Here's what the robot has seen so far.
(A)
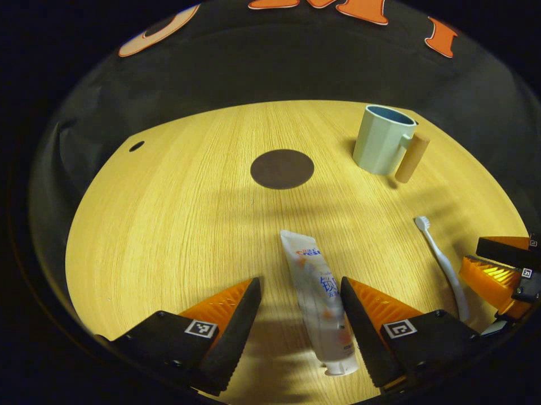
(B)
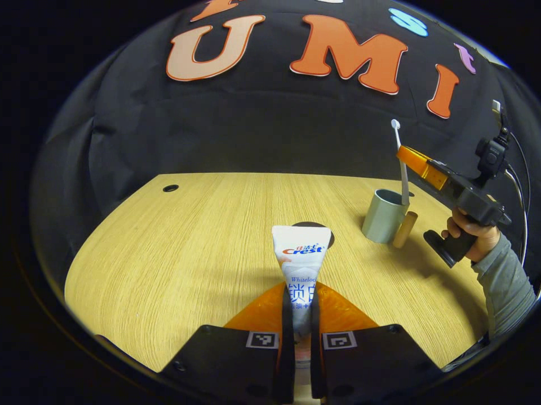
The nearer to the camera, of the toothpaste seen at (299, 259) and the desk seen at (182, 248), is the toothpaste.
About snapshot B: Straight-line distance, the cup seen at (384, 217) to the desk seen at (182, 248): 38.4 cm.
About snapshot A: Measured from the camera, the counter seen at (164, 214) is 22.6 cm away.
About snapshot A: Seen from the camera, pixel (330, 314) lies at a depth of 10.7 cm.
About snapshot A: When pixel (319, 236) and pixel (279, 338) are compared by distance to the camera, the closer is pixel (279, 338).
